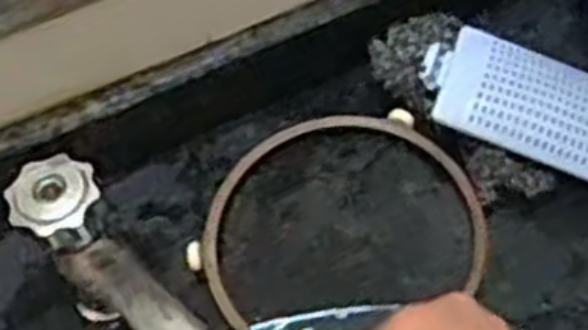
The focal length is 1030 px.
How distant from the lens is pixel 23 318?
574 millimetres

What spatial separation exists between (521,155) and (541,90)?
4.2cm

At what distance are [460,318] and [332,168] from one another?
0.609 ft

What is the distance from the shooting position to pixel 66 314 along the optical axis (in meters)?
0.578

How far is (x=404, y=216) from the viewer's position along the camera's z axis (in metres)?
0.584

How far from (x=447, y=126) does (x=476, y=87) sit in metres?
0.029

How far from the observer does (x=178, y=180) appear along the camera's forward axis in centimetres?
61.4

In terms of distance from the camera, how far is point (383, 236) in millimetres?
581

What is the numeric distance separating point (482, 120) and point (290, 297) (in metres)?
0.143

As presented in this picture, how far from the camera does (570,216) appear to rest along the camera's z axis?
566 millimetres

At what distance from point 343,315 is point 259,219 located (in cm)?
7.3

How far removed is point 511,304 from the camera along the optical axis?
1.831ft

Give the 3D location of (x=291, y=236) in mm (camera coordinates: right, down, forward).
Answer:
(0, 40, 583)

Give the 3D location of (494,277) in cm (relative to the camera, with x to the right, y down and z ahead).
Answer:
(11.0, 6.3, 56.2)

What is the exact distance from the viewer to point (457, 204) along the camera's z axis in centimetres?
58.0

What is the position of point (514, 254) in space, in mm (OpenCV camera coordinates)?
(122, 50, 563)

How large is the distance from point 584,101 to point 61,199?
0.295 meters

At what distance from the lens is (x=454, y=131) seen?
583mm
